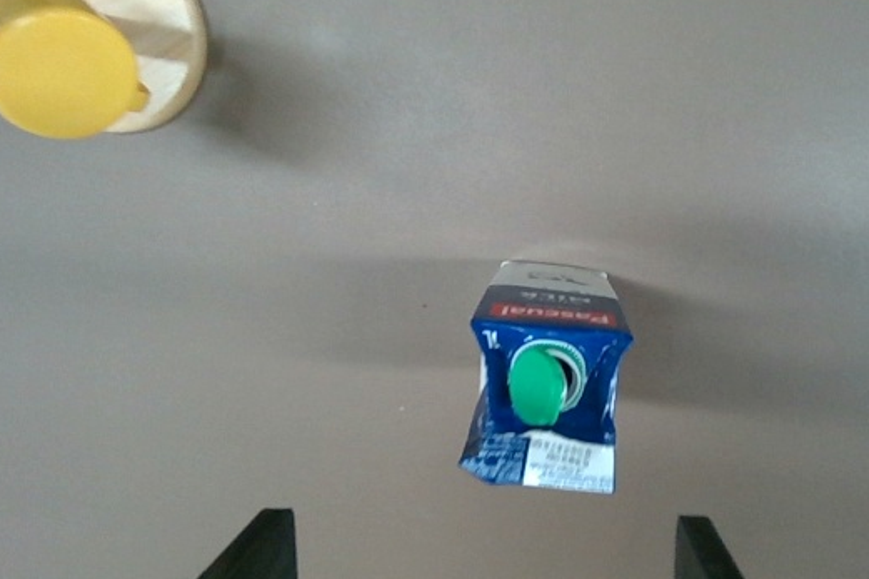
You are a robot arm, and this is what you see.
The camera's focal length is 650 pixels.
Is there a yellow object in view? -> Yes, in the top left corner
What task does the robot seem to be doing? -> Reaching for a carton
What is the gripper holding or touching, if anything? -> Nothing that can be seen
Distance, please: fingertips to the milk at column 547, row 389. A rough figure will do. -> Approx. 109mm
